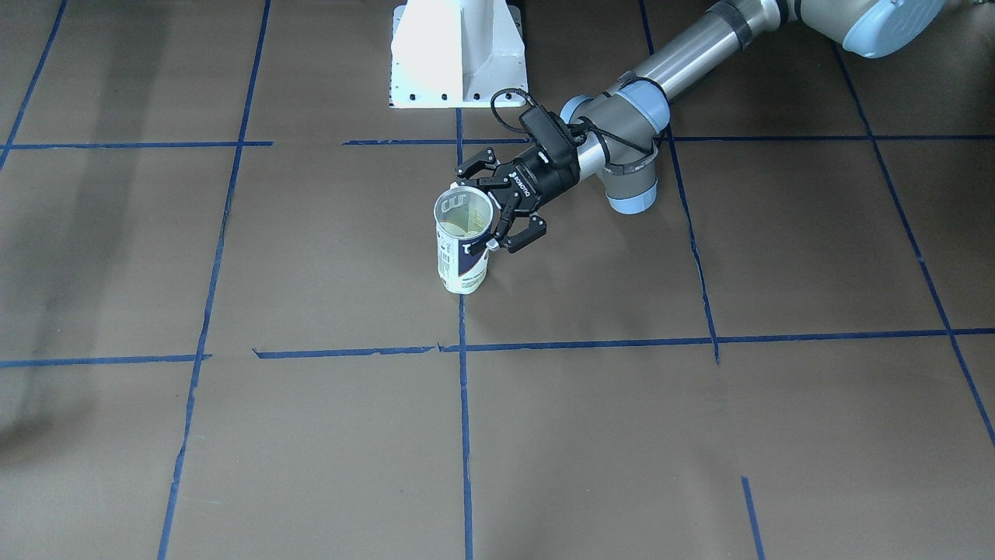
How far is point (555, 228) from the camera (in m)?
0.928
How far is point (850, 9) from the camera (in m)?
0.704
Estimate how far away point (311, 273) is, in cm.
87.8
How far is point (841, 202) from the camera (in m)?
0.974
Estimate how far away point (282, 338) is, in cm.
82.6
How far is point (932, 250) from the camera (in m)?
0.946
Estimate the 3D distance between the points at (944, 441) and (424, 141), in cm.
96.4
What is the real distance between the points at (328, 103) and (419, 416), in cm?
61.4
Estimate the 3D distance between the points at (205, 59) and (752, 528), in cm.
124.1
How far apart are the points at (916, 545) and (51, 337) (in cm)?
128.7
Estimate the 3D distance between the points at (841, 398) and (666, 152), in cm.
50.7
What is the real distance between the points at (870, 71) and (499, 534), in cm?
116.4
